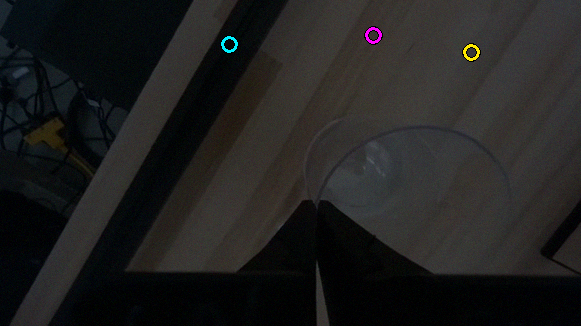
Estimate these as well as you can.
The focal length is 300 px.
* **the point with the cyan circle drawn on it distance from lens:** 5.7 in
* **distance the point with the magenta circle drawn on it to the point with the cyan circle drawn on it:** 3.3 in
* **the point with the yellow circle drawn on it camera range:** 7.1 in
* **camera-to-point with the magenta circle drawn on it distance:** 6.7 in
